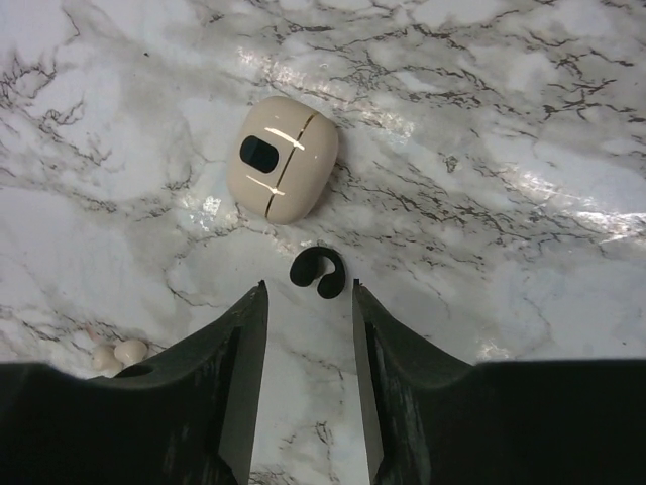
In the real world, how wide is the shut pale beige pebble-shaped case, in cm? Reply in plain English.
Around 4.3 centimetres, I'd say.
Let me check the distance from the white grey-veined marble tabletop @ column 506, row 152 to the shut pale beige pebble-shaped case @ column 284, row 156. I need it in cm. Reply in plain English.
9.4 centimetres or so.
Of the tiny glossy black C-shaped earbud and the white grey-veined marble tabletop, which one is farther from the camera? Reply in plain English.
The tiny glossy black C-shaped earbud.
